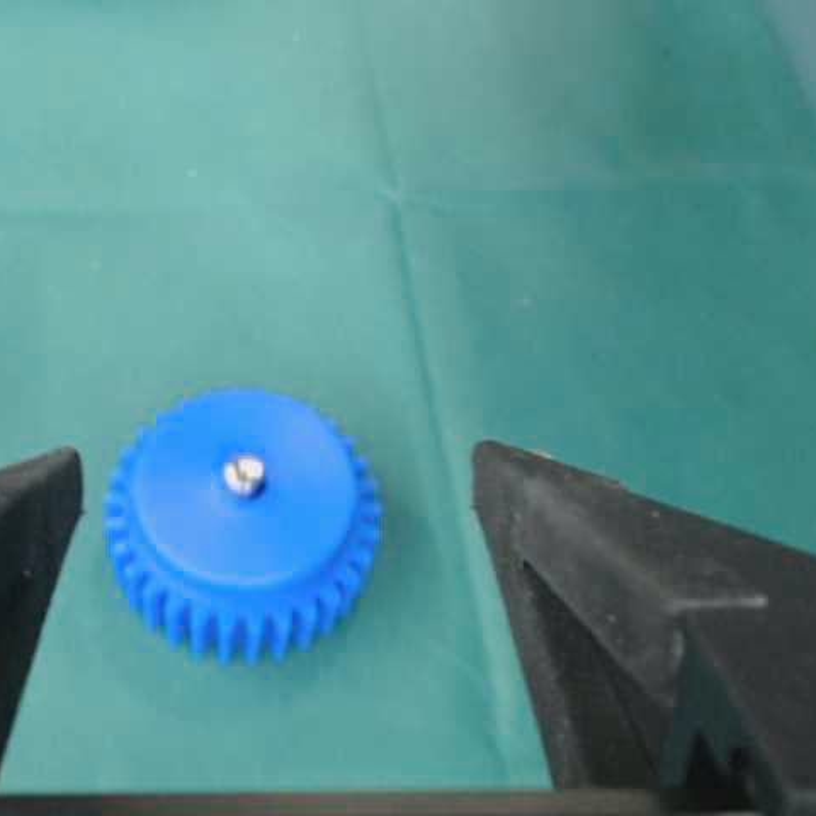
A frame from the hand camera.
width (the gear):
9.1 cm
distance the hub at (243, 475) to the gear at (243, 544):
2.3 cm
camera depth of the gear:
34.6 cm
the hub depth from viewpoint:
35.4 cm
